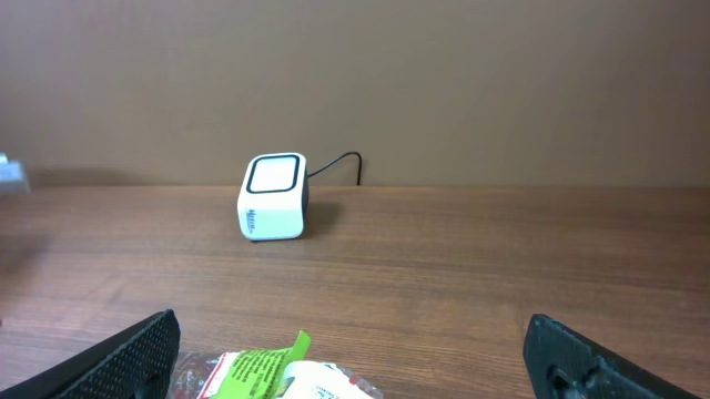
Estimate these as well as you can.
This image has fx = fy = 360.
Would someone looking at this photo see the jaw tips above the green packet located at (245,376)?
yes
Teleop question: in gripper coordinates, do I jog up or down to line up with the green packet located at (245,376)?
down
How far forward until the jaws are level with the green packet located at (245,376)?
11 centimetres
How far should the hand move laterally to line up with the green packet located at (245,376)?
8 centimetres left
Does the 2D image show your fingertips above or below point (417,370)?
above
